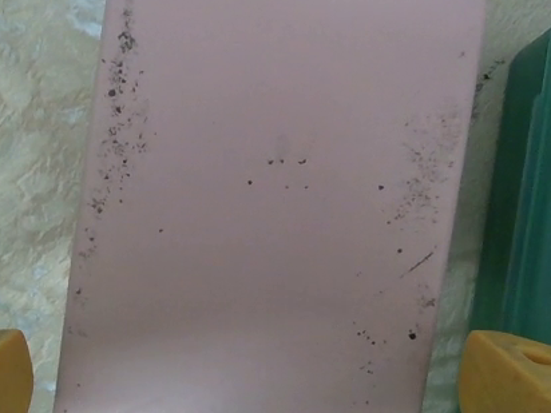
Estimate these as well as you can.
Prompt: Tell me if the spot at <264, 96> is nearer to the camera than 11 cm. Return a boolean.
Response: True

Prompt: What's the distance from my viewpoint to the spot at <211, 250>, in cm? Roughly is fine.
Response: 9 cm.

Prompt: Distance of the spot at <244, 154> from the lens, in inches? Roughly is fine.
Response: 3 in.

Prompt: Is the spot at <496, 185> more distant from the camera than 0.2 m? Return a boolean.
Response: False

